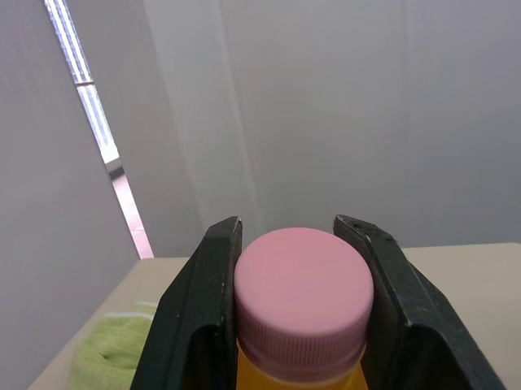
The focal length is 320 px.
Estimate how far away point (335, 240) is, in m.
0.079
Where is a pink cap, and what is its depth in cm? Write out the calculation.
Position in the image: (304, 281)
Opposite edges: (236, 305), (372, 305)
Size in pixels = 372 − 236 = 136 px
Physical size ≈ 2.8 cm
Distance from the camera = focal length × physical size ÷ size in pixels = 320 × 2.8 ÷ 136 = 6.6 cm
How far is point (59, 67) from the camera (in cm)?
69.2
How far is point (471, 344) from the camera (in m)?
0.056
